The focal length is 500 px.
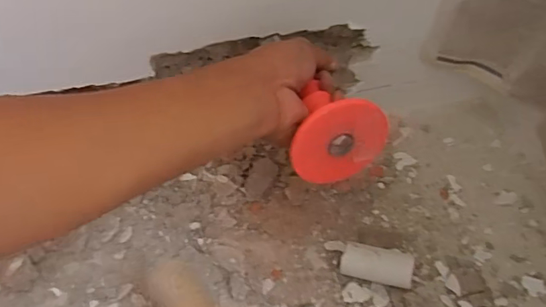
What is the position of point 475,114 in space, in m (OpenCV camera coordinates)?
(0.241, -0.047, 0.591)

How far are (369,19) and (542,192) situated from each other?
261mm

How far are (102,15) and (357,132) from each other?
0.249 metres

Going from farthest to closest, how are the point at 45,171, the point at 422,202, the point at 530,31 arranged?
the point at 422,202 → the point at 530,31 → the point at 45,171

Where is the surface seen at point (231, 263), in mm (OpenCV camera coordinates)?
(-40, 107, 482)

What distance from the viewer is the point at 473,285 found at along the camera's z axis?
18.30 inches

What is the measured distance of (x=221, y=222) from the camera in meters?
0.519

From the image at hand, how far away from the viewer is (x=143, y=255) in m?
0.502

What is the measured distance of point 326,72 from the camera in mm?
422

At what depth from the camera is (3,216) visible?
257mm

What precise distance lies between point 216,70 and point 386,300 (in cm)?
26.6

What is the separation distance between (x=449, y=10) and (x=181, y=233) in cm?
35.0

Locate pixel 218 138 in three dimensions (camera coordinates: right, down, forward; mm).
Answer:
(-37, -10, 336)

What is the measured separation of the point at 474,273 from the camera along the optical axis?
473 millimetres

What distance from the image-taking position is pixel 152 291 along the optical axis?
47.9cm

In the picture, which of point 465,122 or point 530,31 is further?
point 465,122

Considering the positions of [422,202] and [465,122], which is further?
[465,122]

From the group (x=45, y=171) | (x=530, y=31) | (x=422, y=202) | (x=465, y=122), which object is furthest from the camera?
(x=465, y=122)

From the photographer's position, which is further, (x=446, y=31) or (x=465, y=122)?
(x=465, y=122)

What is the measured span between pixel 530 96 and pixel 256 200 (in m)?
0.306

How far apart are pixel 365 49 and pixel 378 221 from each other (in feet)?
0.592

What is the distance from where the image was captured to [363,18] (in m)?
0.498

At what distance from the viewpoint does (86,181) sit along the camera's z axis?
0.281 m
